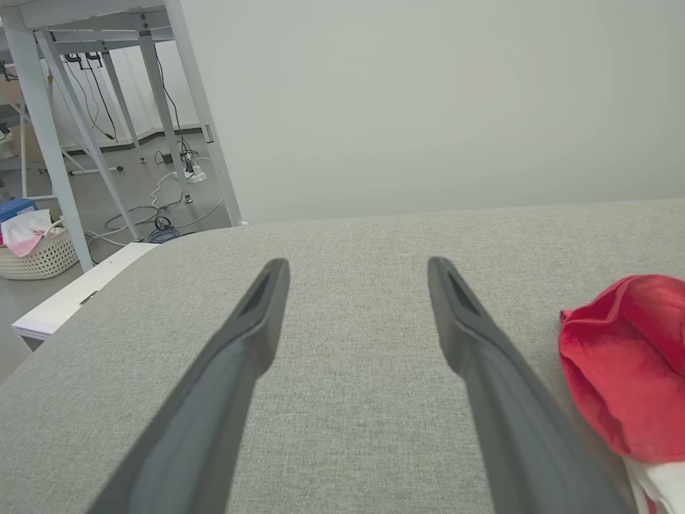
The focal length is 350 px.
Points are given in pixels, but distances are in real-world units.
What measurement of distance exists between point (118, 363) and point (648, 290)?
38.6cm

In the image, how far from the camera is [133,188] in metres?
1.99

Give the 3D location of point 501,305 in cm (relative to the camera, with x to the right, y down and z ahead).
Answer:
(13.1, 4.0, 28.5)

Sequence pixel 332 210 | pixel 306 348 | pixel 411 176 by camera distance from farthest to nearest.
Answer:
pixel 332 210 → pixel 411 176 → pixel 306 348

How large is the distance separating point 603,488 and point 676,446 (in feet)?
0.59

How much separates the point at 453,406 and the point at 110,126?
9.610 ft

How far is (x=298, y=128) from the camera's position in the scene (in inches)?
25.93

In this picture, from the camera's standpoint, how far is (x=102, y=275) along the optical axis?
2.673 ft

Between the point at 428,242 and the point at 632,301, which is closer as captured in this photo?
the point at 632,301

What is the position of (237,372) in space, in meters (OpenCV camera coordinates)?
(-0.021, 0.023, 0.071)

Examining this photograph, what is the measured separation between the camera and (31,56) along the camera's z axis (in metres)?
0.80

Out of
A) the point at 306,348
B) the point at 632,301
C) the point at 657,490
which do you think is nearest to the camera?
the point at 657,490

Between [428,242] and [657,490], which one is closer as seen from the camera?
[657,490]

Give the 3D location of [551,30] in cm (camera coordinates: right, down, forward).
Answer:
(33.0, -35.8, 52.2)

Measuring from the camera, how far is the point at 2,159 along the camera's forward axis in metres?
2.26

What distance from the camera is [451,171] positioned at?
2.198ft

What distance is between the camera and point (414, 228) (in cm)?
42.5

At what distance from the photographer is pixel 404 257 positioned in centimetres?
36.3

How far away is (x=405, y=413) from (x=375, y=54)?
56.3 cm

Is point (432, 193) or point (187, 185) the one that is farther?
point (187, 185)

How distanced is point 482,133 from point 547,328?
46.9 centimetres

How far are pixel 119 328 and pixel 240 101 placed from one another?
1.555 ft

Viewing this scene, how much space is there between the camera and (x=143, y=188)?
1.96m
